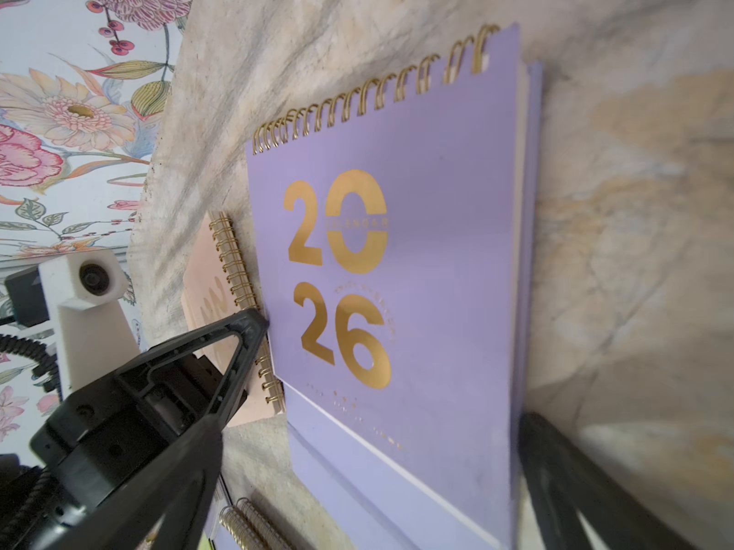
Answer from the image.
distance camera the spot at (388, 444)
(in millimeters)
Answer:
I'd estimate 131 millimeters.
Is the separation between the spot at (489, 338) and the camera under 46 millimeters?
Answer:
Nope.
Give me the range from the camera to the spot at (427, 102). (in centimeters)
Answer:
I'd say 8.8 centimeters.
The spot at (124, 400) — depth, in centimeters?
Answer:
Approximately 17.1 centimeters.
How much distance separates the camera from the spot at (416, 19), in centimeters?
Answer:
I'd estimate 10.1 centimeters.
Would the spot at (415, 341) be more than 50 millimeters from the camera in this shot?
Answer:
Yep.
